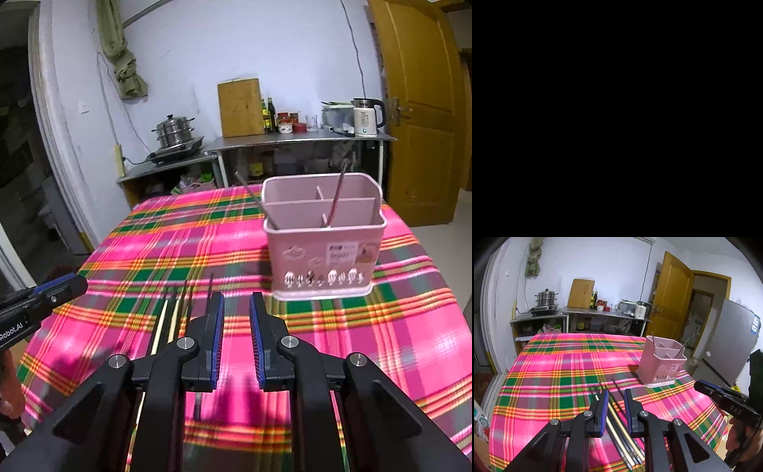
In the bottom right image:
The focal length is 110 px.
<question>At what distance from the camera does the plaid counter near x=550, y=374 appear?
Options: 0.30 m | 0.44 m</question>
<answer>0.30 m</answer>
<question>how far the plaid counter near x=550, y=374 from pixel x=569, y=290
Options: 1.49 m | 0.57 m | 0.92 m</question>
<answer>1.49 m</answer>
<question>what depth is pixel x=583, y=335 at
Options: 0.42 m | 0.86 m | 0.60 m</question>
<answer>0.60 m</answer>
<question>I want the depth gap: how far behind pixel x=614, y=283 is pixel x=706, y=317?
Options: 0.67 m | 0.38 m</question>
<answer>0.67 m</answer>
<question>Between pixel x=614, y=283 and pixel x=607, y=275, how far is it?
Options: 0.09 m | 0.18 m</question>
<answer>0.18 m</answer>
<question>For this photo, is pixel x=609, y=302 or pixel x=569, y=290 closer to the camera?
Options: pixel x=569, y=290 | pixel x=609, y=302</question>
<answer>pixel x=569, y=290</answer>
